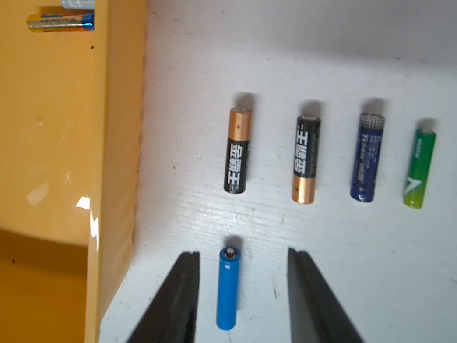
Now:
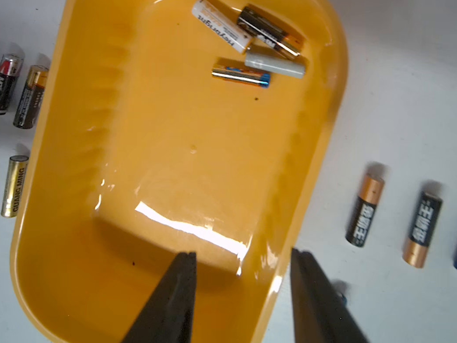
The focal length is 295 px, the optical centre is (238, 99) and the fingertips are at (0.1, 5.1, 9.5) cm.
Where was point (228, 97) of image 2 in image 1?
[63, 52]
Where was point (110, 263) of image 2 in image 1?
out of view
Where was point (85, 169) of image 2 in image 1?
out of view
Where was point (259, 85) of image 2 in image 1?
[84, 28]
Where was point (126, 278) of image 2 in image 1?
[6, 279]
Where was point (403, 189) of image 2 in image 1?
[281, 118]
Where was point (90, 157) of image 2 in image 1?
out of view
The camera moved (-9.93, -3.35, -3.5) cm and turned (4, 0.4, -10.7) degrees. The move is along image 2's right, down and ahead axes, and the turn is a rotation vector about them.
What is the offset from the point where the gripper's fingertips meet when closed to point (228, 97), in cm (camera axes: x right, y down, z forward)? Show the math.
Same point in image 1: (63, 52)
Lens distortion: small
Corrected for the turn = (63, 52) rotated by (-4, -0.4, 10.7) degrees = (72, 41)
Parallax in x = 72 - 228 = -156 px
Pixels from centre = 72 - 238 = -166 px
Depth = (focal length * move right - pixels from centre * move ahead) / parallax = (295 * (-9.93) - (-166) * (-3.5)) / (-156) = (-2929.35 - 581) / (-156) = -3510.35 / (-156) = 22.5 cm
Right of the camera = (x - centre x) * depth / focal length = (228 - 238) * 22.5 / 295 = -0.8 cm
Down from the camera = (y - centre y) * depth / focal length = (97 - 99) * 22.5 / 295 = -0.2 cm
From the fingertips = (right, down, depth) - fingertips = (-0.8, -0.2, 22.5) - (0.1, 5.1, 9.5) = (-0.9, -5.3, 13.0) cm
If I closed now, would that point be between the fingertips? no
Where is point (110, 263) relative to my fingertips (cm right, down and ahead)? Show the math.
Same point in image 1: out of view, so can't triangulate
Depth by eye ≈ 23.8 cm
Right of the camera ≈ -10.4 cm
Down from the camera ≈ 12.4 cm
From the fingertips = (right, down, depth) - fingertips = (-10.4, 12.4, 23.8) - (0.1, 5.1, 9.5) = (-10.5, 7.3, 14.3) cm
If I closed now, would that point be between the fingertips? no
